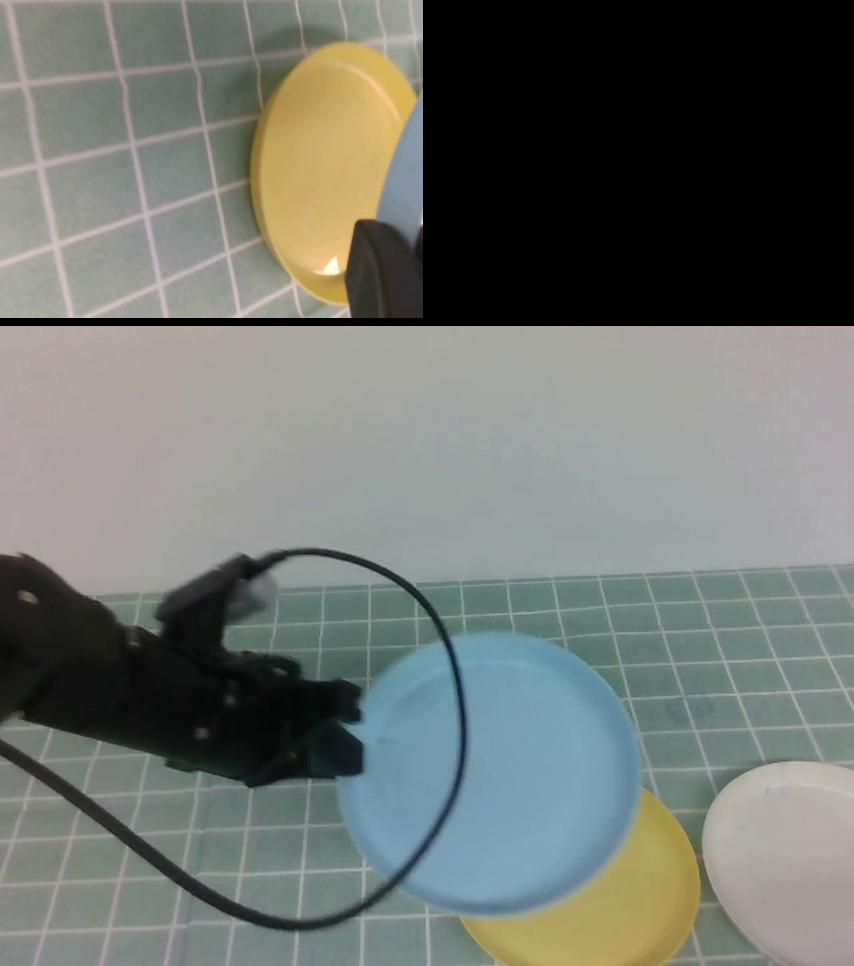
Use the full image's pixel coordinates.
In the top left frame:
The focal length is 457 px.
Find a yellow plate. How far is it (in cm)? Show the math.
Location: (324, 168)
Opposite edges: (284, 268), (359, 44)
Size in the image = √((359 - 284)² + (268 - 44)²) = 236 px
Actual size ≈ 17.6 cm
Depth = focal length · actual size / size in the image = 457 · 17.6 / 236 = 34.1 cm
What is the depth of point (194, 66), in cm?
28.9
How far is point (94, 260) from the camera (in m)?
0.253
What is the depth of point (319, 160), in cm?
34.4
